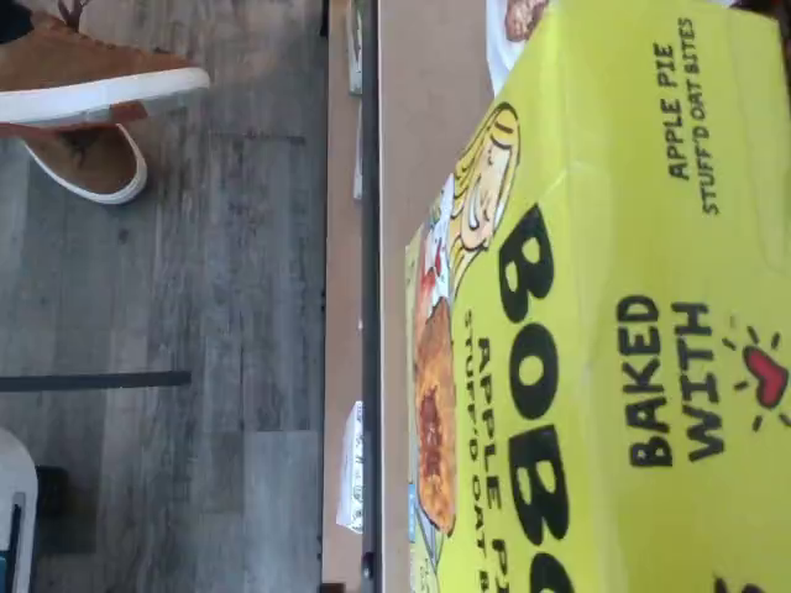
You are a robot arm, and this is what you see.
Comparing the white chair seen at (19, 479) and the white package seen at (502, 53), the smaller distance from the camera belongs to the white package.
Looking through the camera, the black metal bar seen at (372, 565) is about twenty-seven centimetres away.
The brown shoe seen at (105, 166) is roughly twelve centimetres across.
